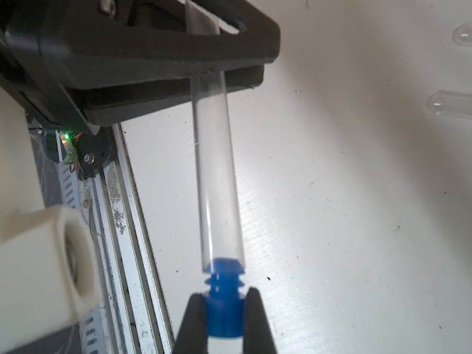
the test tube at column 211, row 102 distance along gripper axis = 4.2 centimeters
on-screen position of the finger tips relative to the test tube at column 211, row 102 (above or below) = below
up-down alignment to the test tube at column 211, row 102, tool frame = 5.4 centimeters up
